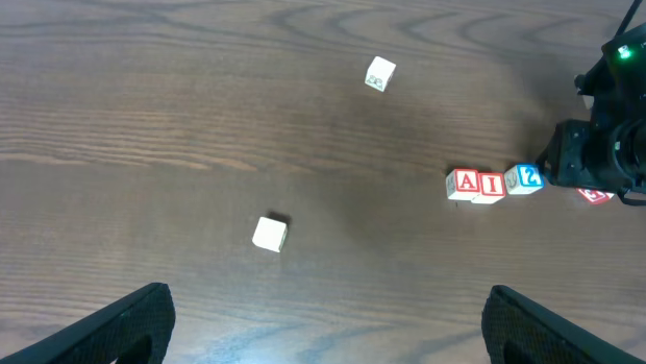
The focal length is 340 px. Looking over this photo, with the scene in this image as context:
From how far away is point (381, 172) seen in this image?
0.442 m

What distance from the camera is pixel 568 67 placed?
0.508 meters

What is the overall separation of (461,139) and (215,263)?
35.7 cm

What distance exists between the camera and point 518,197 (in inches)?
17.11

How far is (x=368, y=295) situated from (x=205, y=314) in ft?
0.606

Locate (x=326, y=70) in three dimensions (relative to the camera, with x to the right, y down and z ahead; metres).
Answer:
(0.005, -0.163, 0.495)

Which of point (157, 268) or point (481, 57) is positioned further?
point (481, 57)

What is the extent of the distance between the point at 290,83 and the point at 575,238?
42.6cm

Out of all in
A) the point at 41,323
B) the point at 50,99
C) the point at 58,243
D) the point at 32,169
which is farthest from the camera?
the point at 50,99

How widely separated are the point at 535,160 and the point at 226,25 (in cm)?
48.8

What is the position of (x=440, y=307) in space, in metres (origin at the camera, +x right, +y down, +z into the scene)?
(0.135, 0.144, 0.387)

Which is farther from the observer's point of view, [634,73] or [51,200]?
[51,200]

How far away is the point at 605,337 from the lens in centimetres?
38.1

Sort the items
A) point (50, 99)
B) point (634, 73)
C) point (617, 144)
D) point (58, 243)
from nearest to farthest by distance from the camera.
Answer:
point (634, 73), point (617, 144), point (58, 243), point (50, 99)

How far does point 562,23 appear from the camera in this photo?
1.761 feet

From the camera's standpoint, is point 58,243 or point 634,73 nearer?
point 634,73

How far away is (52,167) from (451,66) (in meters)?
0.565

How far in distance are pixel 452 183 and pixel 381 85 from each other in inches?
6.52

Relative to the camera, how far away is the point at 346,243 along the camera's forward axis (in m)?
0.410

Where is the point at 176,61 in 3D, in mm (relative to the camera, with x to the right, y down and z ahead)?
(-214, -177, 494)

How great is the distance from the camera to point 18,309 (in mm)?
375

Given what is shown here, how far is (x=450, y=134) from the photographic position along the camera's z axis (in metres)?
0.464

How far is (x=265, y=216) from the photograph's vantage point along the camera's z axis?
41.8 cm
